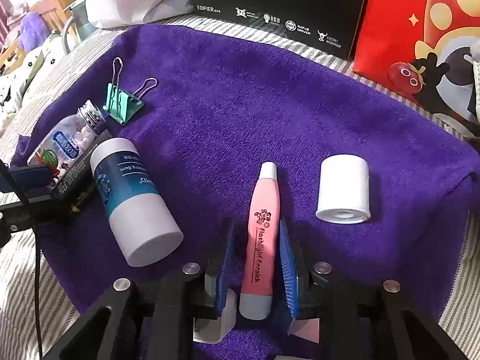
1. Jaw opening for the pink earpick in mm? Roughly is fine.
15 mm
2. What distance is the pink earpick from the camera at?
1: 110 mm
2: 234 mm
3: 24 mm
4: 52 mm
1
3. dist the purple towel near (289, 107) to the pink earpick near (261, 241)?
1: 50 mm
2: 94 mm
2
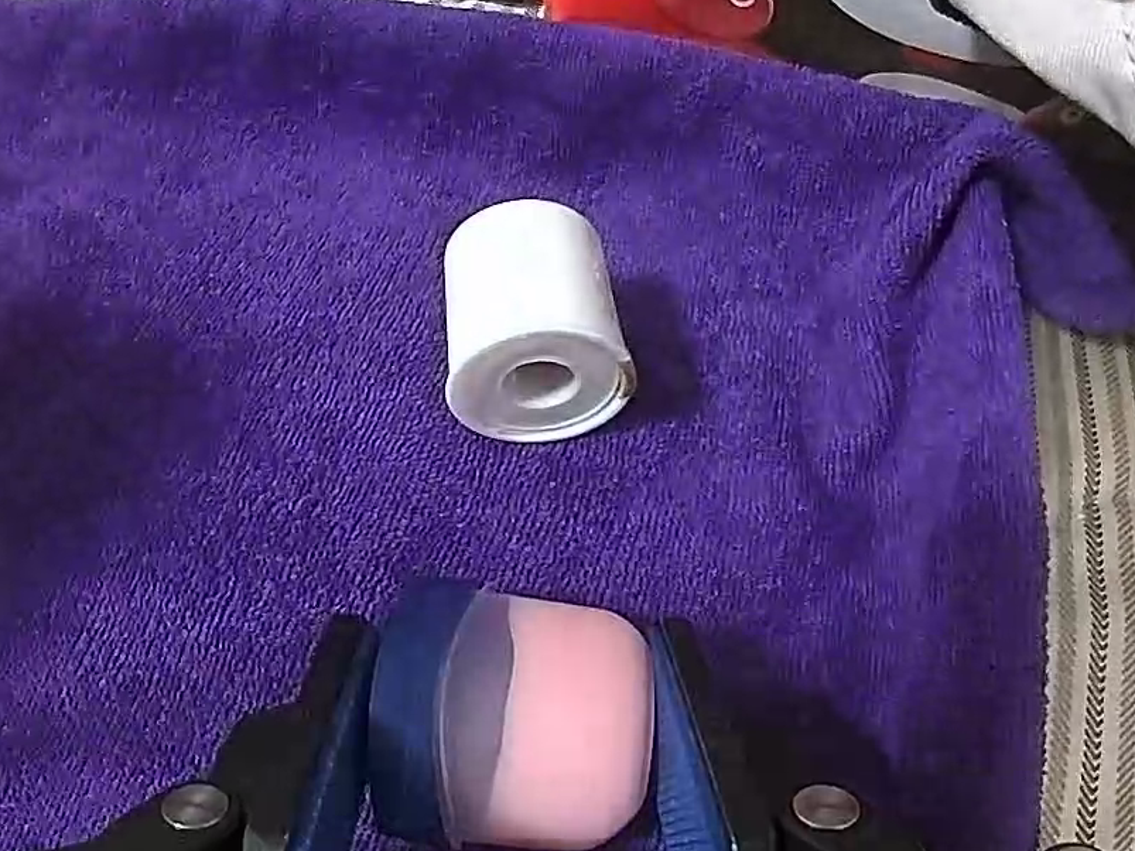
4. Jaw opening for the white paper roll?
1: 12 mm
2: 3 mm
3: 6 mm
4: 27 mm
4
5. What distance is the white paper roll from the camera at?
1: 249 mm
2: 945 mm
3: 127 mm
4: 485 mm
3
6. dist the white paper roll near (533, 344) to the purple towel near (212, 478)?
1: 60 mm
2: 33 mm
3: 110 mm
4: 18 mm
1
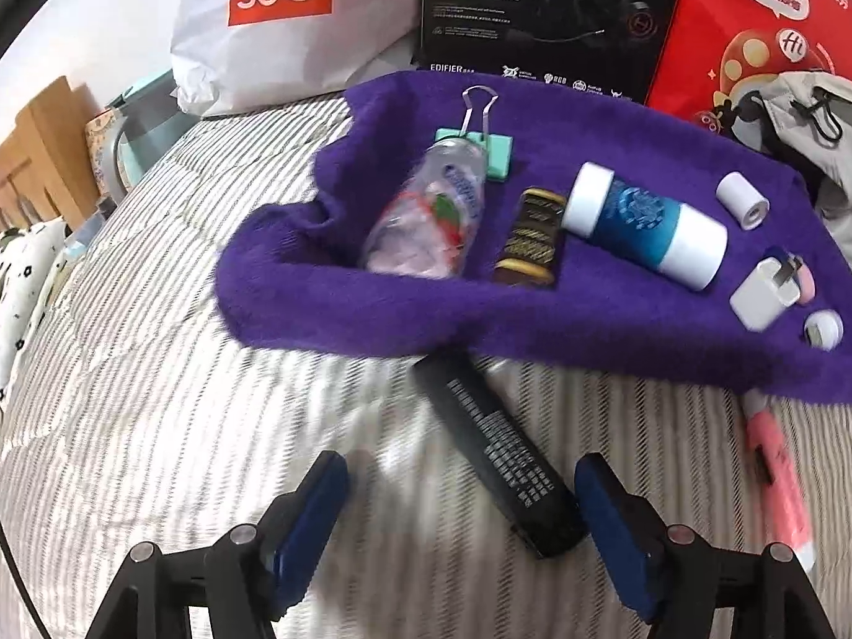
7. Jaw opening for the black flat box?
1: 9 mm
2: 41 mm
3: 20 mm
4: 4 mm
3
8. What distance is the mint binder clip from the camera at?
1: 335 mm
2: 181 mm
2
9. dist the black flat box near (503, 462) to the white roll near (742, 201)?
1: 228 mm
2: 488 mm
1
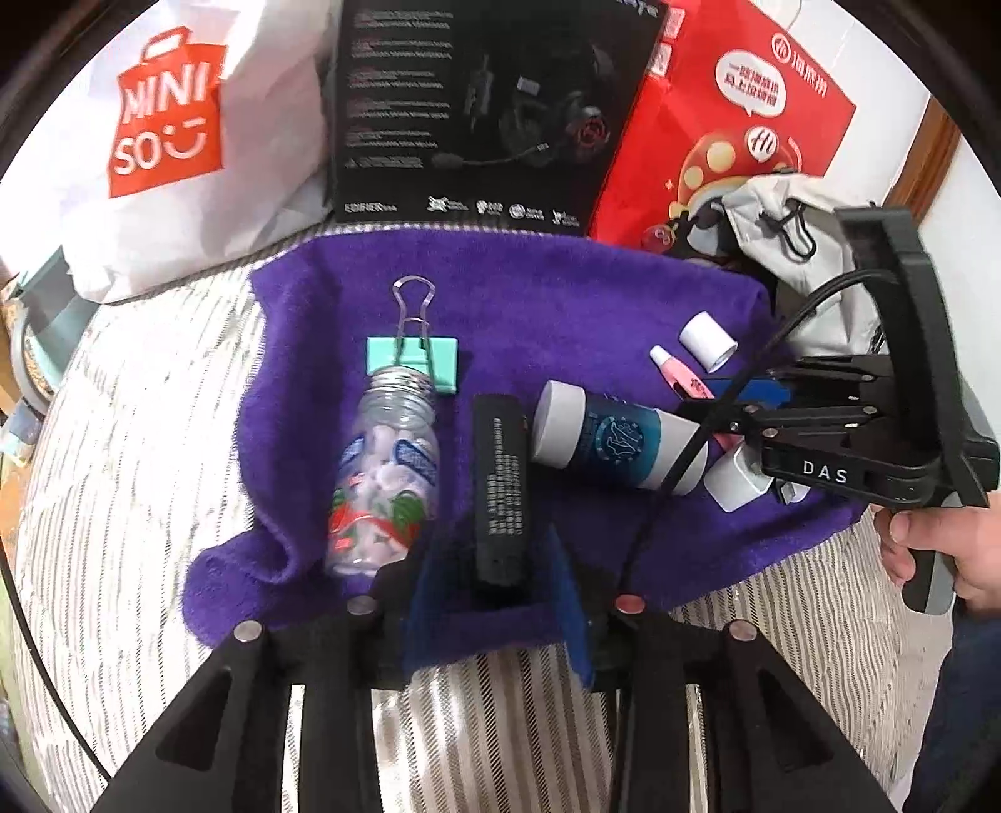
10. Jaw opening for the black bar in mm? Roughly is fine.
19 mm
11. What distance is the black bar from the camera at?
1: 63 mm
2: 135 mm
2
